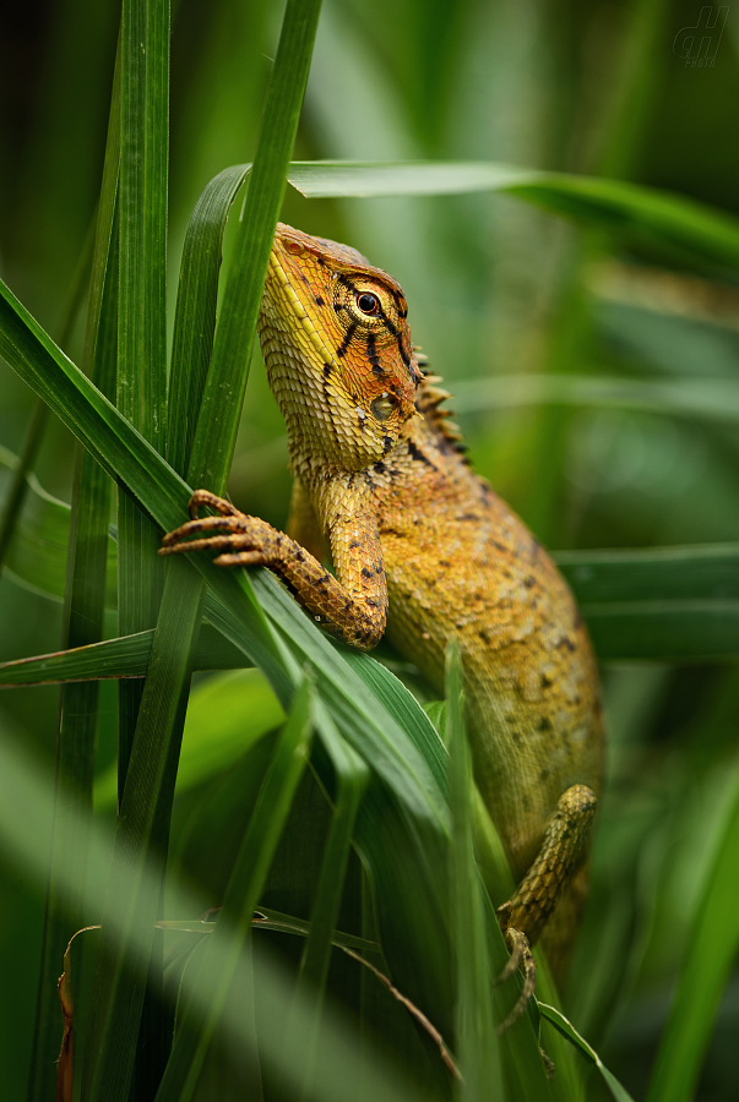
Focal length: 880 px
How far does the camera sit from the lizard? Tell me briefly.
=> 96 mm.
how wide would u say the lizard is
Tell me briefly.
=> Best guess: 24 mm.
